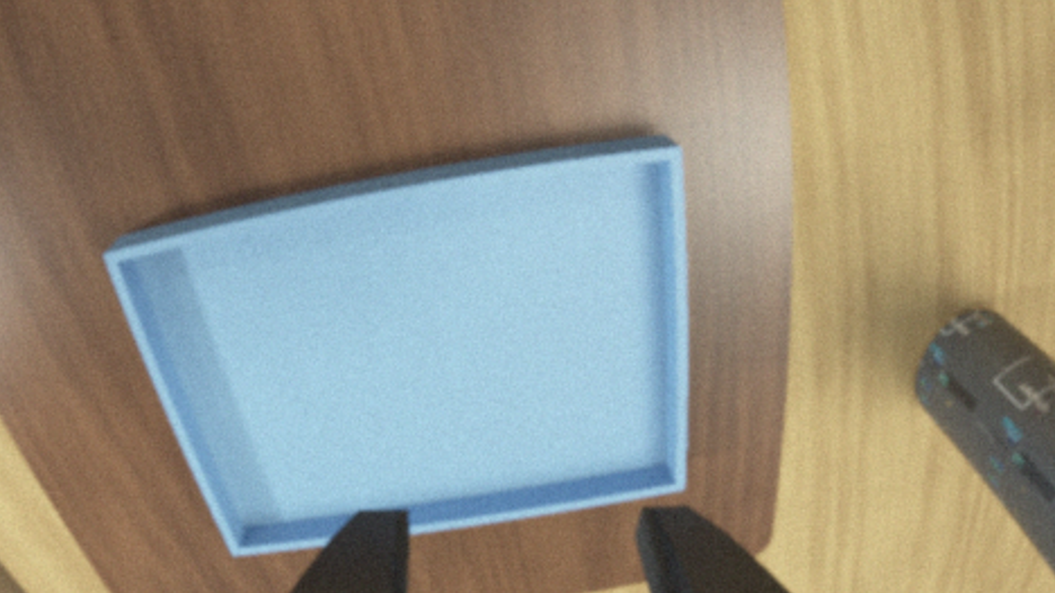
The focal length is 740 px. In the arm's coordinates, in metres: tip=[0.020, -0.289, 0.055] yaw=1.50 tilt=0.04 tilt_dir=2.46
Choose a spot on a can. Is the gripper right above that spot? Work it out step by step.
Can: pixel (1051, 463)
Spot straight below the gripper: (485, 287)
Offset right in the picture ≈ 0.179 m
Offset up in the picture ≈ -0.016 m
Picture right, in the arm's axes = (cos(yaw), sin(yaw)) = (cos(1.50), sin(1.50)) = (0.071, 0.997)
Picture up, in the arm's axes = (-sin(yaw), cos(yaw)) = (-0.997, 0.071)
Move = offset right * picture right + offset up * picture up = 0.179 * (0.071, 0.997) + (-0.016) * (-0.997, 0.071) = (0.029, 0.177) m
Target = tip + move = (0.020, -0.289) + (0.029, 0.177) = (0.049, -0.112) m
Length of the move = sqrt(0.029^2 + 0.177^2) = 0.179 m
Lined up (within 0.02 m)? 0.179 >= 0.02, so no
